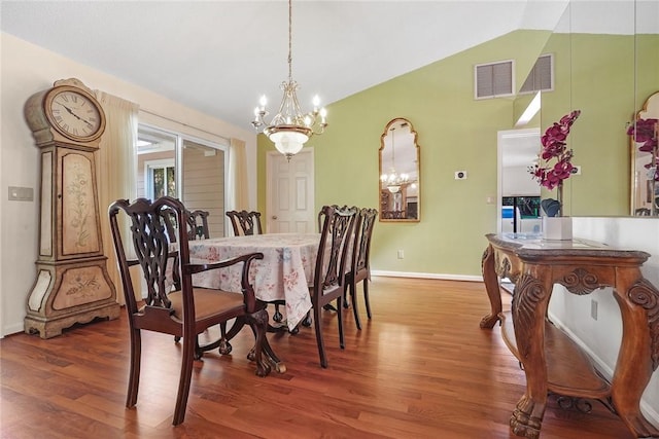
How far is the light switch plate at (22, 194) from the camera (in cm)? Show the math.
Opposite edges: (8, 193), (34, 194)
Real size ~ 20.8 cm
Apparent size = sqrt((34 - 8)**2 + (194 - 193)**2) = 26 px
Focal length ~ 320 px
Distance = focal length * real size / apparent size = 320 * 20.8 / 26 = 256.0 cm
